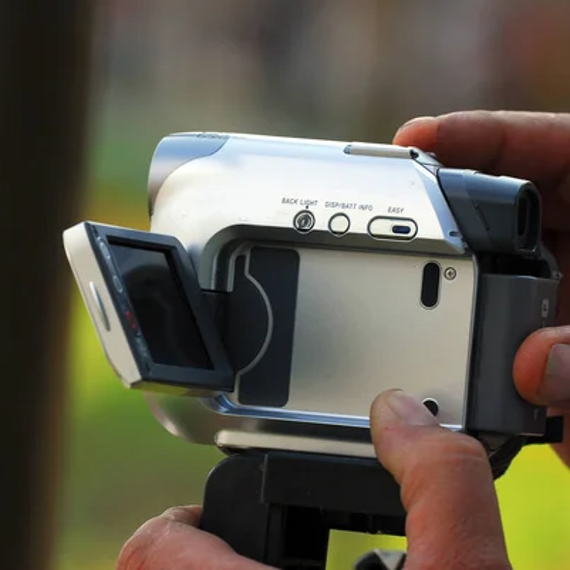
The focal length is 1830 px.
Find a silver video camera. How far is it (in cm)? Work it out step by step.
Position in the image: (320, 292)
Edge pixels: (77, 279), (555, 300)
Span in the image = sqrt((555 - 77)^2 + (300 - 279)^2) = 478 px
True span: about 12.3 cm
Distance = focal length * true span / span in the image = 1830 * 12.3 / 478 = 47.1 cm
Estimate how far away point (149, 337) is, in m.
0.455
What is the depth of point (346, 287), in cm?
47.1
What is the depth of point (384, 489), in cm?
46.2
